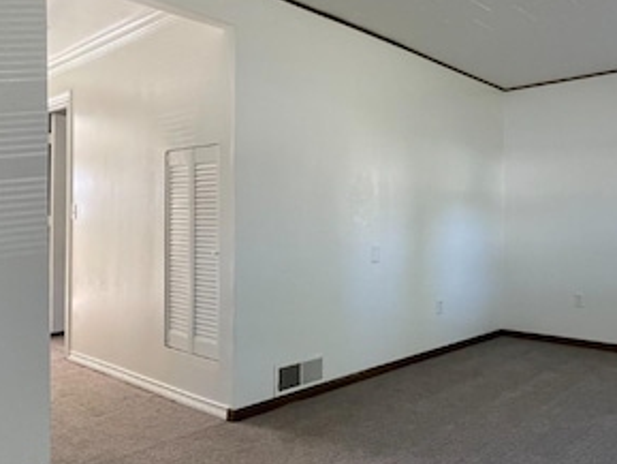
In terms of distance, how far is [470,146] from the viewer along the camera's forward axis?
556 centimetres

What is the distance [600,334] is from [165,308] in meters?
3.83

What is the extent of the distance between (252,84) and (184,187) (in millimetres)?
860

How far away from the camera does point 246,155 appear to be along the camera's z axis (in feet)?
12.4

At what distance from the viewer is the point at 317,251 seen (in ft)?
13.7

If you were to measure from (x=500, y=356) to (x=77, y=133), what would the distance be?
411cm

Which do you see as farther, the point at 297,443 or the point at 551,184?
the point at 551,184

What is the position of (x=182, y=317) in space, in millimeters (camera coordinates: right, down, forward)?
(-780, 571, 4170)

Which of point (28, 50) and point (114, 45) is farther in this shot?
point (114, 45)

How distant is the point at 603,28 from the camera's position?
13.0ft

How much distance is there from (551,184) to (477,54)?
5.28ft

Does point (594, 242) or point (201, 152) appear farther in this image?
point (594, 242)

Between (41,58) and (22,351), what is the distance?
4.35 ft

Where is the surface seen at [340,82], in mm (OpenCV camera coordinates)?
(275, -1092, 4314)

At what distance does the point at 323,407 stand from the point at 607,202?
329 cm

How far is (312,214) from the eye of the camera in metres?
4.14

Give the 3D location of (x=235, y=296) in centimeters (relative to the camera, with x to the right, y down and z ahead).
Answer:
(-39, 39, 372)

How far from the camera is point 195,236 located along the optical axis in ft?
13.4

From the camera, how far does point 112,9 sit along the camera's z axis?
428 centimetres

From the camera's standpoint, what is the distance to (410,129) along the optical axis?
491 centimetres

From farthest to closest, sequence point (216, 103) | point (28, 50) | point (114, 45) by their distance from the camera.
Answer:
point (114, 45) → point (216, 103) → point (28, 50)

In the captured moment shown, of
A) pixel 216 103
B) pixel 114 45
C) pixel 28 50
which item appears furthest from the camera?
pixel 114 45

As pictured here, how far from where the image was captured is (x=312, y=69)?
4.13 metres
